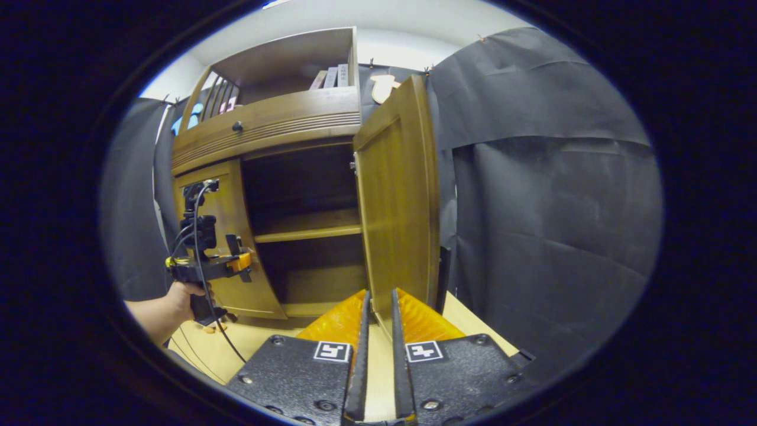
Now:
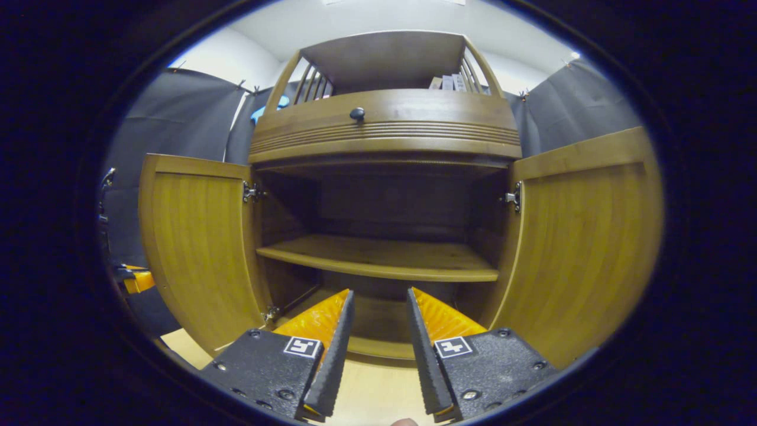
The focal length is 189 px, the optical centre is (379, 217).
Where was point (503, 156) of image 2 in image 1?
[344, 135]
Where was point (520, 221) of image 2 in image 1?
[359, 184]
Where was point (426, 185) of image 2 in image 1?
[313, 165]
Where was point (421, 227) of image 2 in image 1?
[314, 201]
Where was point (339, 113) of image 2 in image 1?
[227, 126]
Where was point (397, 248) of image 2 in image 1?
[292, 220]
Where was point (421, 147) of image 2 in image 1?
[280, 142]
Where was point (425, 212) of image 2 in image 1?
[315, 188]
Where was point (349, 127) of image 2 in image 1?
[234, 136]
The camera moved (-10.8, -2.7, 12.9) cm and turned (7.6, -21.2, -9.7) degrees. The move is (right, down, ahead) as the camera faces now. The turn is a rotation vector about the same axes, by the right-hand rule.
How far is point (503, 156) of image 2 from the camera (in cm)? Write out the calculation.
In image 1: (344, 135)
Lens distortion: too large to triangulate
Estimated depth ≈ 24.1 cm
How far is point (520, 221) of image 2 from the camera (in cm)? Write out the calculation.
In image 1: (359, 184)
Lens distortion: too large to triangulate
Estimated depth ≈ 23.7 cm
